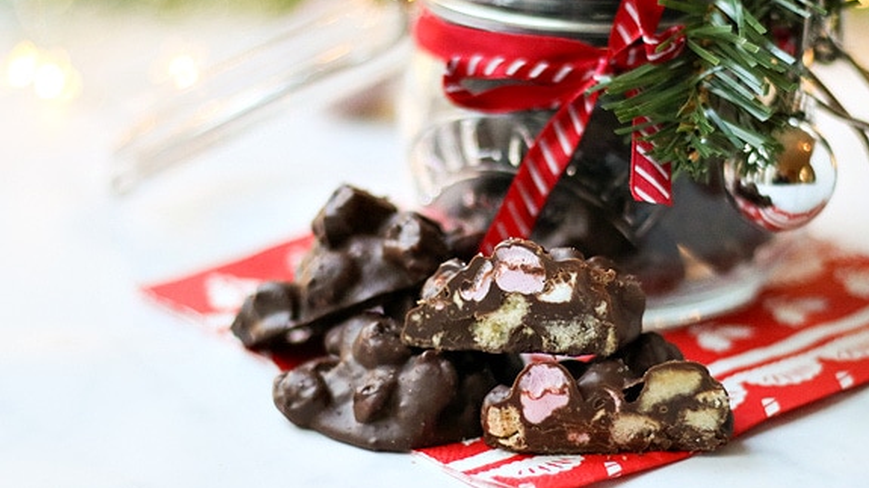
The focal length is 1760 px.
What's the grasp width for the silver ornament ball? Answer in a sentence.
From the image, the width of the silver ornament ball is estimated at 2.8 cm.
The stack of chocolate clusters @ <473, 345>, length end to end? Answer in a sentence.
The longest measurement of the stack of chocolate clusters @ <473, 345> is around 11.7 cm.
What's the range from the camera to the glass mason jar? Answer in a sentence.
The glass mason jar has a depth from the camera of 46.9 cm.
